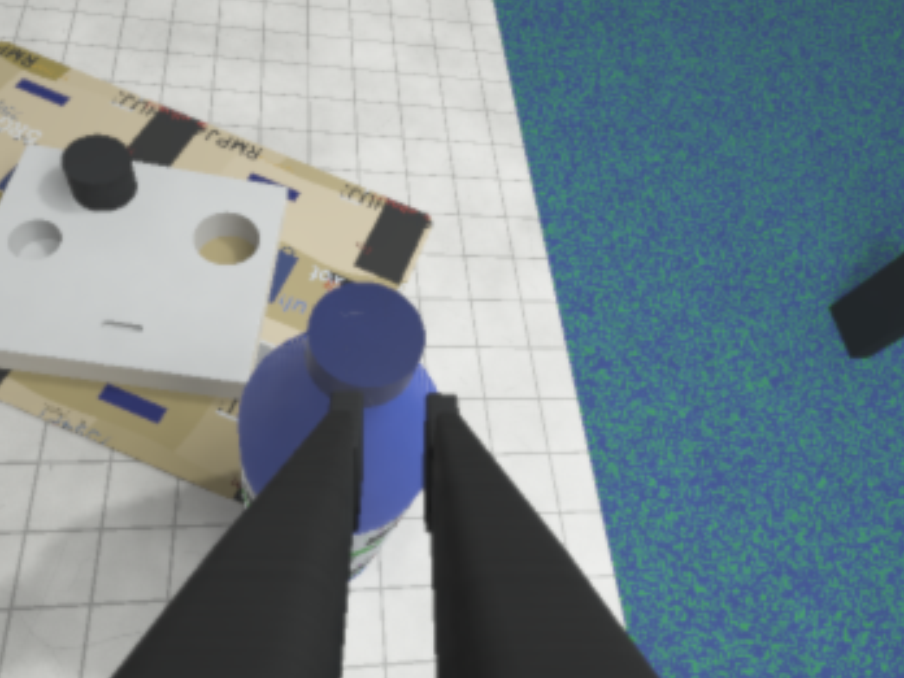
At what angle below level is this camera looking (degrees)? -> 59°
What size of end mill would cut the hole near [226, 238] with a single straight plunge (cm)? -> 3.6cm
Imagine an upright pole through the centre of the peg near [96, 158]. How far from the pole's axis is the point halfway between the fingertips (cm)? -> 24.3cm
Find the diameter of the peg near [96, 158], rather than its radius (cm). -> 3.4cm
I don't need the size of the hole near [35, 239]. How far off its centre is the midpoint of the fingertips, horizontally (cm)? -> 22.9cm
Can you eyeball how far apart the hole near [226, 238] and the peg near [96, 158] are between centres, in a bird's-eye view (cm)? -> 7.4cm
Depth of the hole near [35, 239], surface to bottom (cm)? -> 1.8cm
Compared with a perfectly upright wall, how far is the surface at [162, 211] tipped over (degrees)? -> 90°
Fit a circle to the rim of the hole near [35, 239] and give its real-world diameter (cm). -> 2.6cm
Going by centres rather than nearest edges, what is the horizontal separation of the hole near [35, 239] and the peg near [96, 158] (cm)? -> 4.7cm
